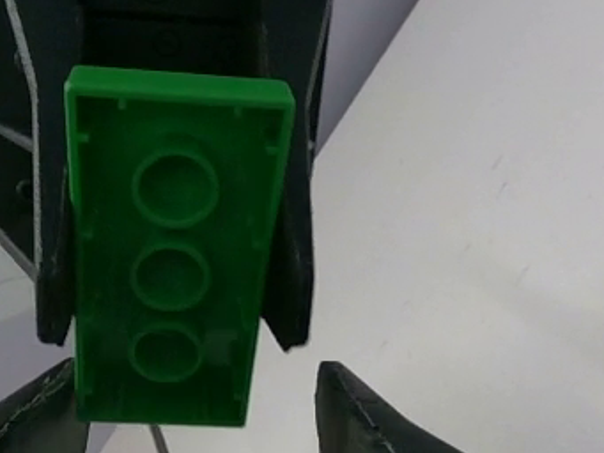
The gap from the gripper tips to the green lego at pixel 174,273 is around 4.7 centimeters.
